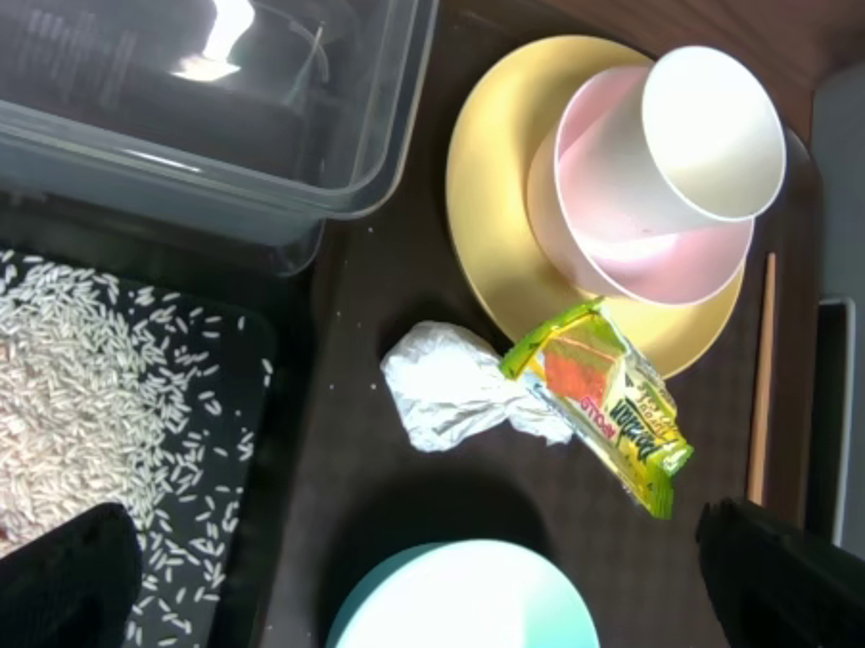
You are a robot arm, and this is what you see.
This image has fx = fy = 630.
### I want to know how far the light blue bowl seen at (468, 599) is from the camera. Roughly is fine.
The camera's distance to the light blue bowl seen at (468, 599) comes out to 11 inches.

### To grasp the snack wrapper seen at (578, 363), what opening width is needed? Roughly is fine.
A gripper closing on the snack wrapper seen at (578, 363) needs an opening of about 2 inches.

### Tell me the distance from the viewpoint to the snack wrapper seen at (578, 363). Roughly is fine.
Looking through the camera, the snack wrapper seen at (578, 363) is about 11 inches away.

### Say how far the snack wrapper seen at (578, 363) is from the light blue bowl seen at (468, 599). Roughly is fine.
The direct distance between the snack wrapper seen at (578, 363) and the light blue bowl seen at (468, 599) works out to 5 inches.

